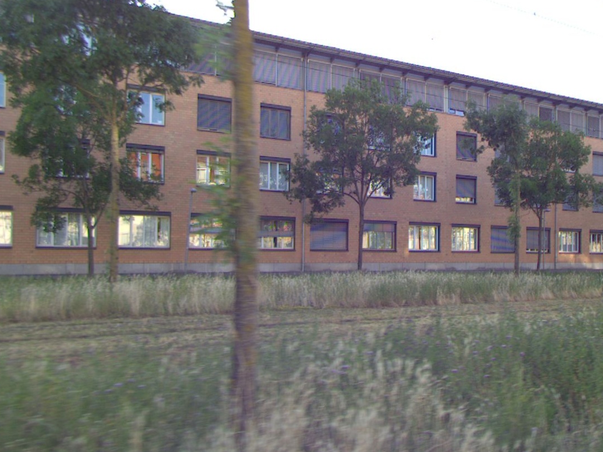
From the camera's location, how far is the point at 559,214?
43.9 meters

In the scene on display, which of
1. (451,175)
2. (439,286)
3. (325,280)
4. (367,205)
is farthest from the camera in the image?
(451,175)

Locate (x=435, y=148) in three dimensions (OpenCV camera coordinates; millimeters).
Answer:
(9795, -5420, 39131)

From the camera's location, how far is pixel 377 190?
3771 centimetres

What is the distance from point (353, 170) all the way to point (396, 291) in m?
18.0

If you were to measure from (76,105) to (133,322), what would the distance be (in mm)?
15279

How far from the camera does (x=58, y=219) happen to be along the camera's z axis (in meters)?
25.1

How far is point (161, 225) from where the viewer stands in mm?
32513

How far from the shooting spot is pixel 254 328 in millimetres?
8392

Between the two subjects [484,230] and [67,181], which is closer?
[67,181]

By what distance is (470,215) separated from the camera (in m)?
40.3

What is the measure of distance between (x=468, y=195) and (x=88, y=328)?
36.0 m

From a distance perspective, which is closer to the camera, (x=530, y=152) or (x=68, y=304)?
(x=68, y=304)

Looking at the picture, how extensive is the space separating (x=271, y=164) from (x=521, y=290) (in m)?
22.4

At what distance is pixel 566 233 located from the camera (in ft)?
148

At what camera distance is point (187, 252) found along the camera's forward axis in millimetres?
32425

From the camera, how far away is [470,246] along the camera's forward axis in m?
40.1

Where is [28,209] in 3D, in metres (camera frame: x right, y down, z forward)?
(-13.56, -0.77, 29.58)

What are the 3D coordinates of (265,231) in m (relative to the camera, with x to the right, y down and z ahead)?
(-2.13, 0.35, 34.77)

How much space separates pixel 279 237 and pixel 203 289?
2256 cm

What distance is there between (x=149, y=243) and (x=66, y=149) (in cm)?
1036

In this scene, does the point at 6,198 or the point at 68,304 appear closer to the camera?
the point at 68,304

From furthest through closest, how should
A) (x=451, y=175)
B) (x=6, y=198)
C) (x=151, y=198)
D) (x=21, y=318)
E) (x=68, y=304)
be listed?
(x=451, y=175), (x=151, y=198), (x=6, y=198), (x=68, y=304), (x=21, y=318)
